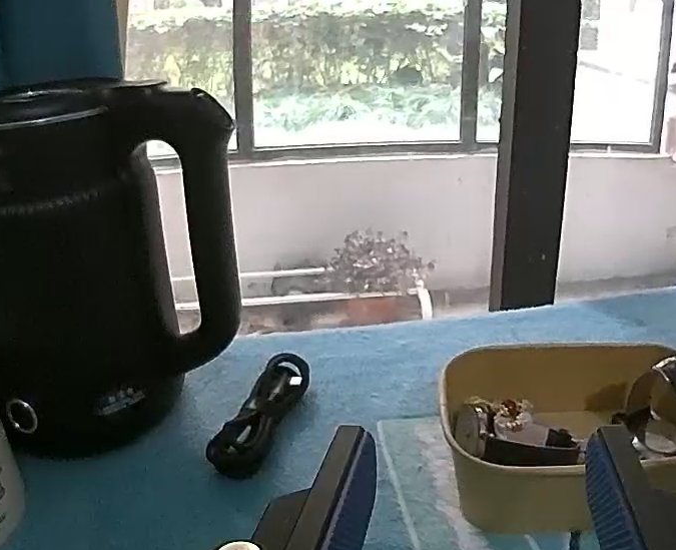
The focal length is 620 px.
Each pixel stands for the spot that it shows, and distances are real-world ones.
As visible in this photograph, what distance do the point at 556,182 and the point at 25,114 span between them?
1.625 feet

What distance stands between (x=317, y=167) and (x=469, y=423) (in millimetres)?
1643

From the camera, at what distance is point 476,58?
187.9 centimetres

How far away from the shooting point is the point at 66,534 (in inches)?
12.03

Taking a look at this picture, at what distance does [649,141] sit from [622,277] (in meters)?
0.52

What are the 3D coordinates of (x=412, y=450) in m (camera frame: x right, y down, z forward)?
(0.043, 0.108, 0.369)

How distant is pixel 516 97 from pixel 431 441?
35.0 centimetres

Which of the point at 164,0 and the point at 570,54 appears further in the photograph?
the point at 164,0

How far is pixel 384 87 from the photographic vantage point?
1.92 meters

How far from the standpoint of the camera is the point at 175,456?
37.1 centimetres

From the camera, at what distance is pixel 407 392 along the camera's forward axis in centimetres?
42.5

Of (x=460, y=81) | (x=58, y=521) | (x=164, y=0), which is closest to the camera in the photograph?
(x=58, y=521)

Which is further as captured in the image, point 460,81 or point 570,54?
point 460,81

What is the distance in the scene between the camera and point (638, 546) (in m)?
0.07

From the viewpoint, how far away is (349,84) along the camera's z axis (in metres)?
1.91

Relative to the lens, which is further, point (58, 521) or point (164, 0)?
point (164, 0)

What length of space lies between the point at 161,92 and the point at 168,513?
0.23 metres

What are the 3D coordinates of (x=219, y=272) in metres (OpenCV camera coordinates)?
(-0.071, -0.001, 0.367)

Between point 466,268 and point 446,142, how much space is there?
426 millimetres

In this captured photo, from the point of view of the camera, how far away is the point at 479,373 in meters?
0.37

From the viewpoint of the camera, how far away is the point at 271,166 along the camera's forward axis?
190.5cm

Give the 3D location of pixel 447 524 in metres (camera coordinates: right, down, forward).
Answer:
(0.054, 0.133, 0.308)

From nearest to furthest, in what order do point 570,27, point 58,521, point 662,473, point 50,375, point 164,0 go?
point 662,473, point 58,521, point 50,375, point 570,27, point 164,0
